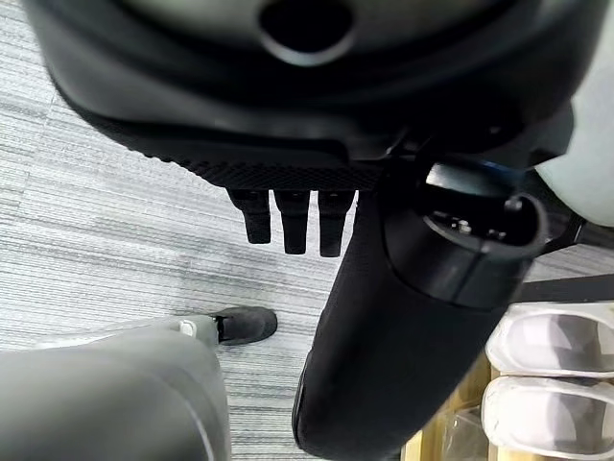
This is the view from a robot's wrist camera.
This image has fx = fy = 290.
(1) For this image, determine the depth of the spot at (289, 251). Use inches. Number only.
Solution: 7.8
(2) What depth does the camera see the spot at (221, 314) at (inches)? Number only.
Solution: 19.6
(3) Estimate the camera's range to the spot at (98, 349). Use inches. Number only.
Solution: 4.9
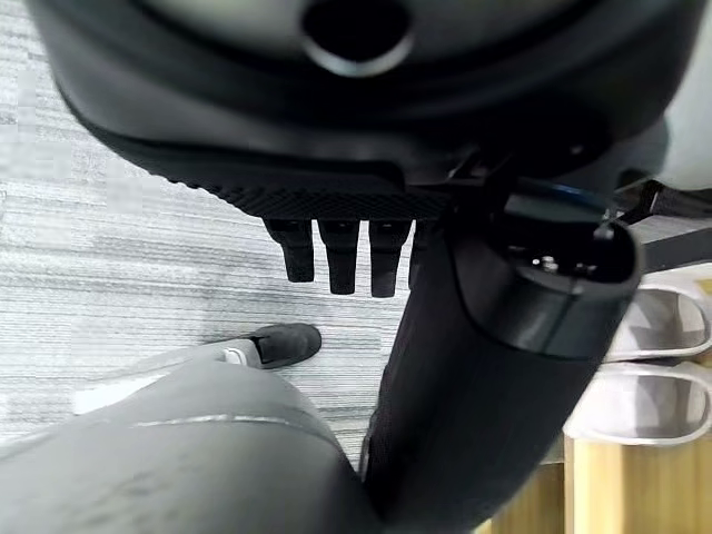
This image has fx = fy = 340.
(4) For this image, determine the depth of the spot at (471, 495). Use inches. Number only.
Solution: 2.7
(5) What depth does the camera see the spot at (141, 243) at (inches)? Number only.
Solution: 19.4
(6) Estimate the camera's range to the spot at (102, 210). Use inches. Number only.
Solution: 19.0
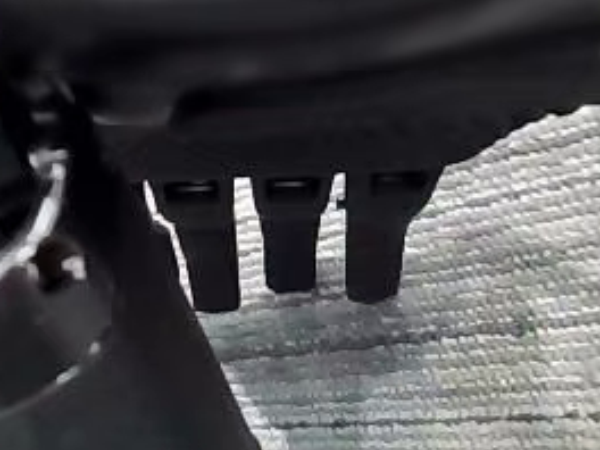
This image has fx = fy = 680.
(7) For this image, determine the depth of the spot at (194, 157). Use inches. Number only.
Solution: 2.9
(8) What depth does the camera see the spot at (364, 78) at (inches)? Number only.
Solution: 2.4
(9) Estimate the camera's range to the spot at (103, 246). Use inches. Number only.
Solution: 2.5
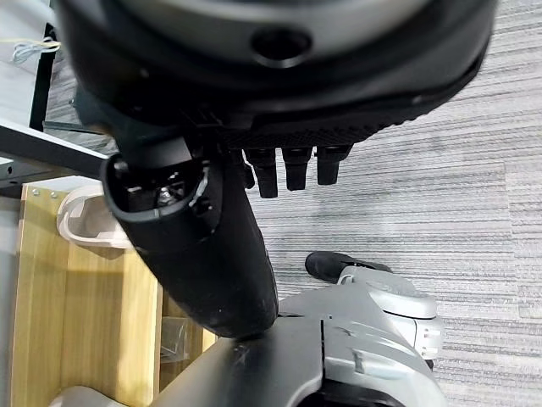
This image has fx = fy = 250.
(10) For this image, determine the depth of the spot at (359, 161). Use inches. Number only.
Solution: 23.3
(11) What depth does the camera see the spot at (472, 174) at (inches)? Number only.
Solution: 20.3
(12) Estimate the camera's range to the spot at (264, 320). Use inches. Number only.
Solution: 3.7
